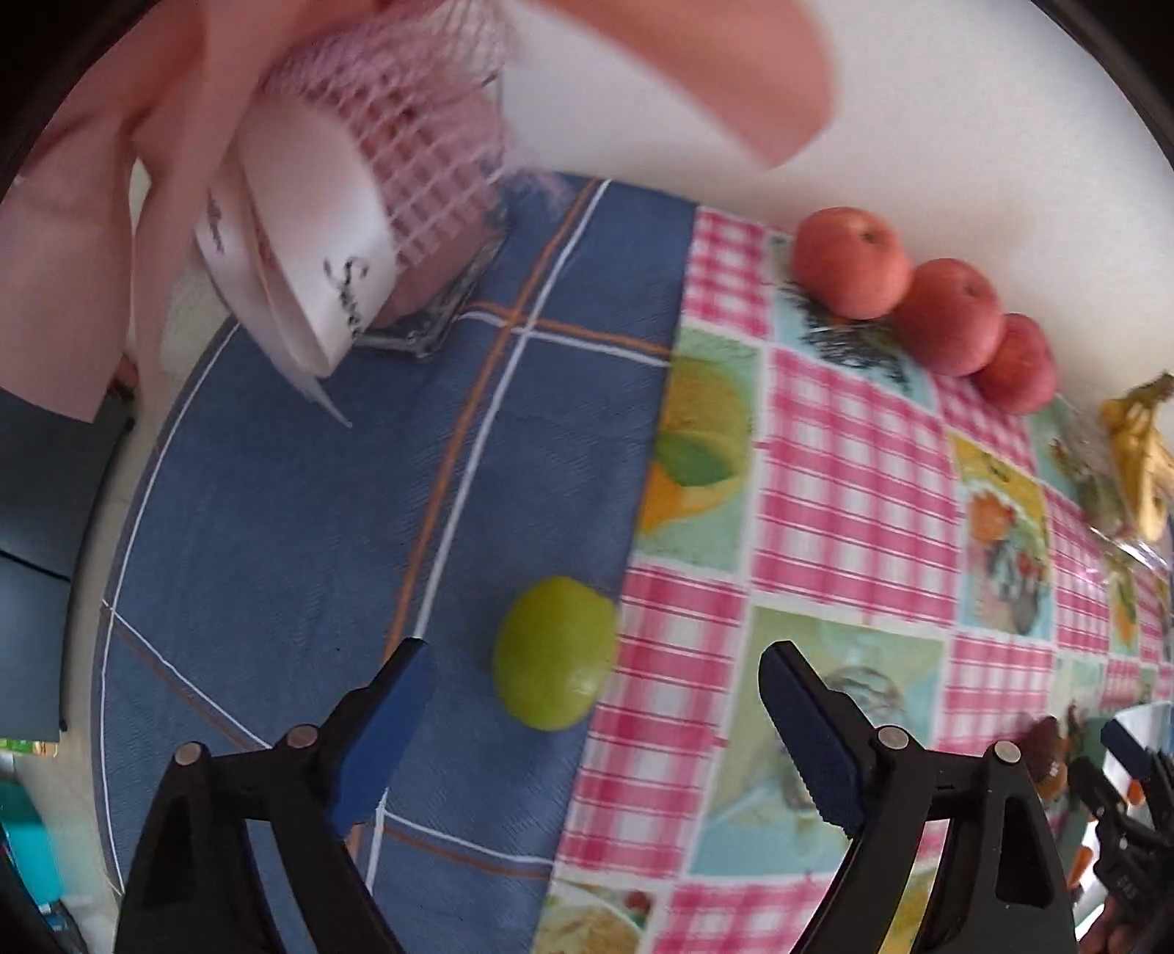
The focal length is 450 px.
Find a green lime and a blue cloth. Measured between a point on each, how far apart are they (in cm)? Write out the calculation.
Green lime: at (556, 652), depth ≈ 12.8 cm
Blue cloth: at (293, 515), depth ≈ 16.6 cm
Gap in the image plane ≈ 12.8 cm
Depth gap = 16.6 - 12.8 = 3.8 cm
Total distance = √(gap in the image plane² + depth gap²) = √(12.8² + 3.8²) = 13.4 cm
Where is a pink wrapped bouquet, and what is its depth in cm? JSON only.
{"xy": [351, 183], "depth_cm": 6.8}
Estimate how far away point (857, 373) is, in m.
0.207
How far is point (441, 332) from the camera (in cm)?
19.6
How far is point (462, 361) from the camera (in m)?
0.195
